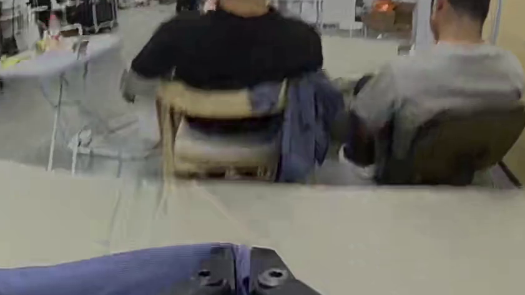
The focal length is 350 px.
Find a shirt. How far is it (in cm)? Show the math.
Pixel: (210, 51)
Opposite edges: (142, 48), (321, 48)
Size in pixels = 321 - 142 = 179 px
Real size ≈ 51.3 cm
Distance from the camera = focal length × real size / size in pixels = 350 × 51.3 / 179 = 100.3 cm
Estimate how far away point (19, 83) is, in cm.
358.9
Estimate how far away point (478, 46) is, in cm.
85.6
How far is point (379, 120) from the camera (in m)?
1.029
